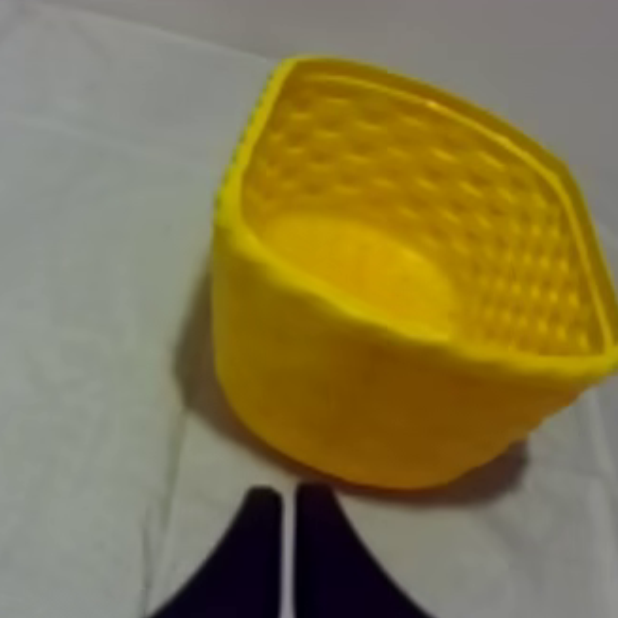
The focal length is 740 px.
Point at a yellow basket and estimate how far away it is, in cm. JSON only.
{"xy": [471, 360], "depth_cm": 25.0}
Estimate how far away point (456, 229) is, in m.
0.443
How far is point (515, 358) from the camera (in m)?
0.254
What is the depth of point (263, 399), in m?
0.299
